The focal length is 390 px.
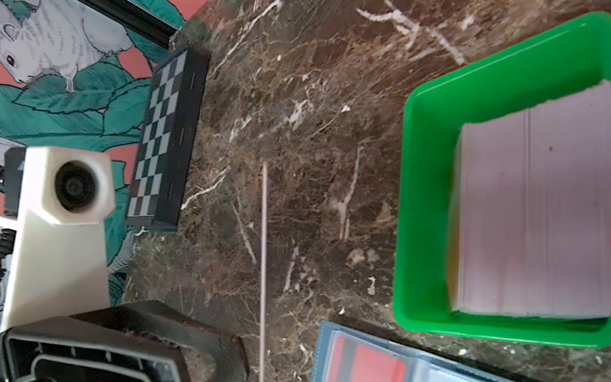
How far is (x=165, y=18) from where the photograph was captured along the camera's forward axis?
28.84 inches

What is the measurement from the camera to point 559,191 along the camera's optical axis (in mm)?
178

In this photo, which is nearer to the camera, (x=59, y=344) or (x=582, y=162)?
(x=59, y=344)

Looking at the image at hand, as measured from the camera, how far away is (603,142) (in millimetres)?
174

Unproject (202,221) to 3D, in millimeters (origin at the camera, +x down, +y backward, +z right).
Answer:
(38, -491, -134)

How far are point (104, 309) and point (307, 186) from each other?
0.740 feet

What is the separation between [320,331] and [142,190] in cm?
38.7

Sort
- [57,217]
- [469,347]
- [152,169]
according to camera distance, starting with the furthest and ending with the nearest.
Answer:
1. [152,169]
2. [469,347]
3. [57,217]

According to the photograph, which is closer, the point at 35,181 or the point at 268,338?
the point at 35,181

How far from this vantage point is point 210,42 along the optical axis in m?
0.614

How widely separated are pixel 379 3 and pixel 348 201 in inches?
6.22

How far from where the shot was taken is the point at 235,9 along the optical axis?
0.576 m

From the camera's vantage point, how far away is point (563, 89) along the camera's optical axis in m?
0.214

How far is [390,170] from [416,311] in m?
0.113

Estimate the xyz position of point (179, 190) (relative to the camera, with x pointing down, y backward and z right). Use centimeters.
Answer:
(0.1, -54.4, -17.9)

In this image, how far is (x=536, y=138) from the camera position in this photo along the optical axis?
19.2 centimetres

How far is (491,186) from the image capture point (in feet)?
0.651

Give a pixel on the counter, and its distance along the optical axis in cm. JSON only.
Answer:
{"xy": [306, 73], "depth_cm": 41.2}
